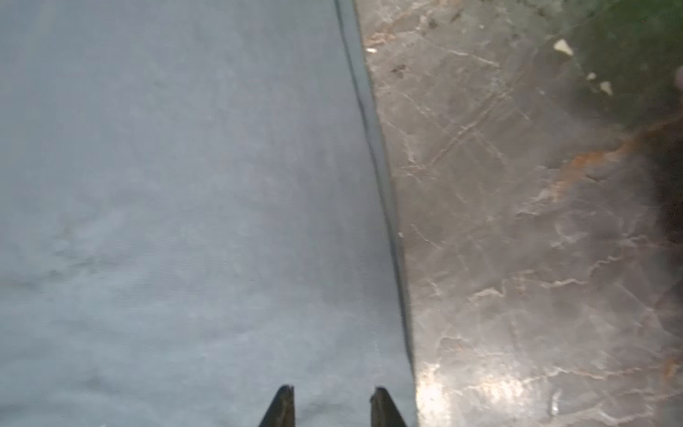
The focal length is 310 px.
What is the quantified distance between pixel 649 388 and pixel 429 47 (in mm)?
172

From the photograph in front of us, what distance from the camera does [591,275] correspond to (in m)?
0.14

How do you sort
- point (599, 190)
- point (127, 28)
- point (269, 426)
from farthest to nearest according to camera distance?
point (127, 28) > point (599, 190) > point (269, 426)

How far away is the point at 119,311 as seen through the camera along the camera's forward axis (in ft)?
0.62

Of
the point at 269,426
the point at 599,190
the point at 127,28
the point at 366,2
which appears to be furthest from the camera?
the point at 127,28

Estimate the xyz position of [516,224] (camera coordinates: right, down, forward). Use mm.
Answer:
(81, 5, 146)

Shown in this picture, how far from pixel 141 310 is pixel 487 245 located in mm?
199

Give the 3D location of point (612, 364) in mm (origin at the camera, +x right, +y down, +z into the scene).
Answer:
(118, 62, 137)

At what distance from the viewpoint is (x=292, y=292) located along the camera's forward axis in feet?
0.55

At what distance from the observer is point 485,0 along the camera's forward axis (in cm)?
14.9

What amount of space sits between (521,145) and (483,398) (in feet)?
0.37

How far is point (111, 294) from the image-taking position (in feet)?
0.63

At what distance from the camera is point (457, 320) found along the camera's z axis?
150 millimetres

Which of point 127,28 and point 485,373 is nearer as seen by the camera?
point 485,373

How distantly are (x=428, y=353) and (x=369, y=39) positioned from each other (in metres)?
0.15

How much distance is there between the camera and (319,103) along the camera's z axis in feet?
0.54

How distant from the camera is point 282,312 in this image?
0.551ft

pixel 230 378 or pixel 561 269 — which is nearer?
pixel 561 269

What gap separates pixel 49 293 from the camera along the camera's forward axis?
201mm

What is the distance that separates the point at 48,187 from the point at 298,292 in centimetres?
18.2

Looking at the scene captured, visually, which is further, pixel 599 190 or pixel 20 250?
pixel 20 250

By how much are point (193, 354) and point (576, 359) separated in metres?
0.20

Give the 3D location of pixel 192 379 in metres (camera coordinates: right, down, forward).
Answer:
(-0.088, 0.092, 0.179)
